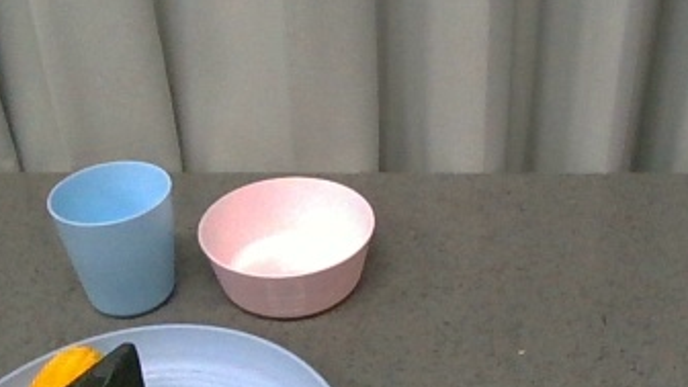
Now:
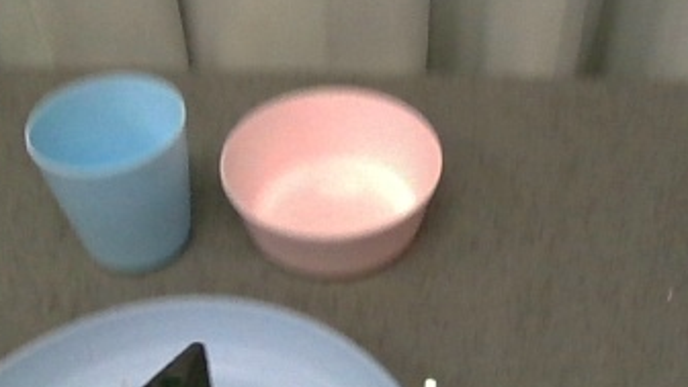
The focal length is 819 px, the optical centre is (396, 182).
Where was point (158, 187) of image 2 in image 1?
[146, 242]
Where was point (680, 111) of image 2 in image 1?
[587, 195]
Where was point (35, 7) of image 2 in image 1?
[60, 121]
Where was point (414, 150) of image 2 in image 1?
[354, 218]
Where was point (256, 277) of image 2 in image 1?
[225, 320]
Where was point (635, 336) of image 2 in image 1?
[530, 357]
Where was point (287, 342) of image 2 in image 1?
[243, 357]
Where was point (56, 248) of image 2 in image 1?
[65, 302]
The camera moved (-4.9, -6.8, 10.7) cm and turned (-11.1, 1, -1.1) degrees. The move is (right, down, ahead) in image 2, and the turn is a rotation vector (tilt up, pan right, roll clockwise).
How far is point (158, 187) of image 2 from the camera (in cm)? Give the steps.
Same point in image 1: (146, 242)
Lens distortion: small
Without the rotation = (146, 242) rotated by (11.1, -1, 1.1) degrees = (129, 78)
Disparity in y = 78 - 187 = -109 px
Pixels from centre = 78 - 182 = -104 px
Depth = (focal length · move down - pixels from centre · move ahead) / disparity = (819 · (-6.8) - (-104) · 10.7) / (-109) = (-5569.2 - (-1112.8)) / (-109) = -4456.4 / (-109) = 40.9 cm
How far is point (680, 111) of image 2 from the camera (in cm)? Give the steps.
Same point in image 1: (587, 195)
Lens distortion: small
Without the rotation = (587, 195) rotated by (11.1, -1, 1.1) degrees = (576, 39)
Disparity in x = 576 - 680 = -104 px
Pixels from centre = 576 - 396 = 180 px
Depth = (focal length · move right - pixels from centre · move ahead) / disparity = (819 · (-4.9) - 180 · 10.7) / (-104) = (-4013.1 - 1926) / (-104) = -5939.1 / (-104) = 57.1 cm
